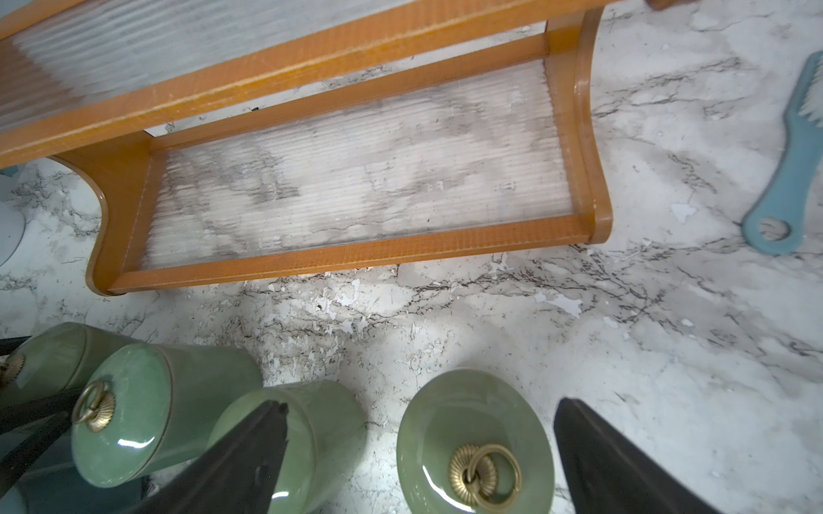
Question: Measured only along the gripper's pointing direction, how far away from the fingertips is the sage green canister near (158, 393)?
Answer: Roughly 5.6 cm ahead of the tips.

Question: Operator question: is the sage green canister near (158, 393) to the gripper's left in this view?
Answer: Yes.

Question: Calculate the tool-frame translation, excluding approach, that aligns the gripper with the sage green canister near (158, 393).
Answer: Go 15.4 cm left and 5.8 cm down.

